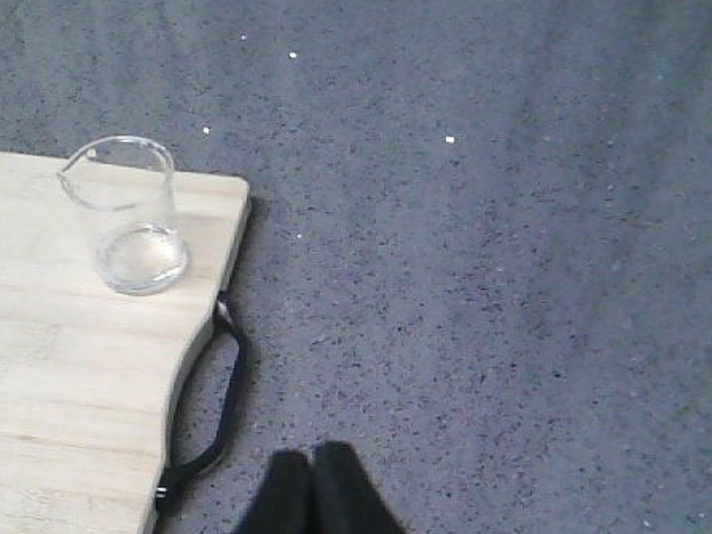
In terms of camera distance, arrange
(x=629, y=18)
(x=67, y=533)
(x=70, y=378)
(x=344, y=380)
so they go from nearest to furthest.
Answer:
(x=67, y=533)
(x=70, y=378)
(x=344, y=380)
(x=629, y=18)

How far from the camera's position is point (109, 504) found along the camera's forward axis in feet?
0.97

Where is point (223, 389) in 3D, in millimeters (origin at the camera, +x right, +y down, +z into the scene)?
(-61, 57, 356)

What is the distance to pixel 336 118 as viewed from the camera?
506mm

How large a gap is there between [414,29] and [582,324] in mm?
286

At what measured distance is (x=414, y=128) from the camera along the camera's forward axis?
503 mm

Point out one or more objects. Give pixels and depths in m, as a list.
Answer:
- desk (520, 247): 0.431 m

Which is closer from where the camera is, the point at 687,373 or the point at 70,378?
the point at 70,378

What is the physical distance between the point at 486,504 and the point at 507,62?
33.9cm

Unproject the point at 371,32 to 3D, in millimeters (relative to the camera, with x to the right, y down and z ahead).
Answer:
(11, -171, 580)

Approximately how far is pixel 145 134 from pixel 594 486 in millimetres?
329

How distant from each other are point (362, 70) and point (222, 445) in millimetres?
310

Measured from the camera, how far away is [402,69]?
54.9cm

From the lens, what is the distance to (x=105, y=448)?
313 mm

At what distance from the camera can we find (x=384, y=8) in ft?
1.97

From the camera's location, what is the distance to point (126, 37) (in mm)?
562

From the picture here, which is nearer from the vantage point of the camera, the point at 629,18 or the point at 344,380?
the point at 344,380

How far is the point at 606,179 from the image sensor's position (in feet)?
1.55
